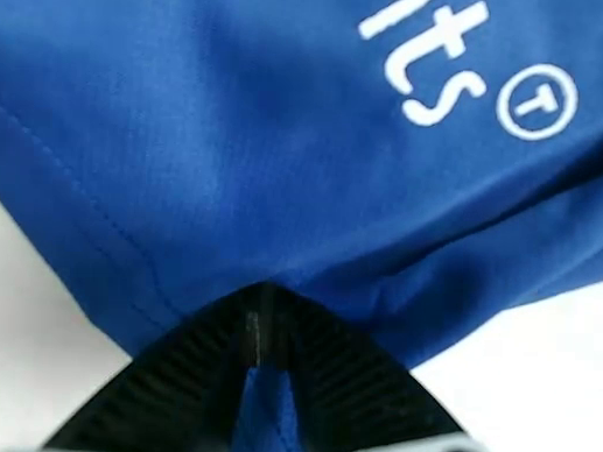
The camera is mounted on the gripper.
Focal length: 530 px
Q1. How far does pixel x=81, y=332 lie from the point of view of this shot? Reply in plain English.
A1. In camera coordinates, pixel x=81, y=332 has a depth of 11.2 cm.

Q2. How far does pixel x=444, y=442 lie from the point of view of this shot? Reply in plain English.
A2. In camera coordinates, pixel x=444, y=442 has a depth of 8.0 cm.

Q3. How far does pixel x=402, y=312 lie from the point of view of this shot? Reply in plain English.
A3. In camera coordinates, pixel x=402, y=312 has a depth of 12.9 cm.

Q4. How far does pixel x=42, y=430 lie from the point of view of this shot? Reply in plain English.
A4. In camera coordinates, pixel x=42, y=430 has a depth of 12.5 cm.

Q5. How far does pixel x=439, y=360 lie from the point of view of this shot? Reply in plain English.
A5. In camera coordinates, pixel x=439, y=360 has a depth of 13.1 cm.

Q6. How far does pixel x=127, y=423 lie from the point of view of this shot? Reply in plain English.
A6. In camera coordinates, pixel x=127, y=423 has a depth of 8.4 cm.

